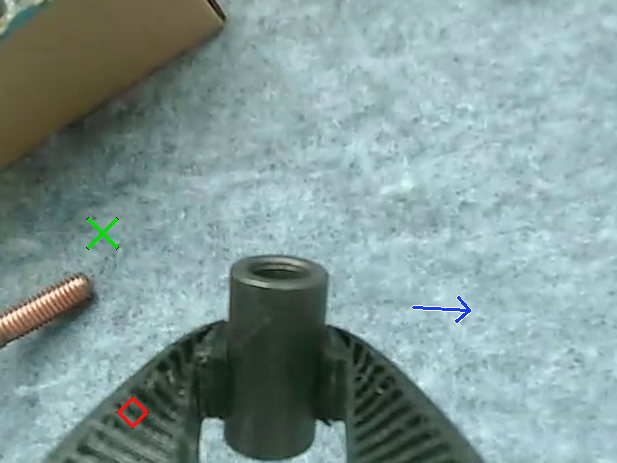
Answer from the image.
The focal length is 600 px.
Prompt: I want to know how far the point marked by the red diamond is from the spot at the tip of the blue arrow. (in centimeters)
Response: 9.7 cm.

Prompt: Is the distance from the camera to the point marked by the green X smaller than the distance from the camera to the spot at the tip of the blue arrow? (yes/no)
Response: No.

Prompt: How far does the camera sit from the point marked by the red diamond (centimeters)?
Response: 9.5 cm.

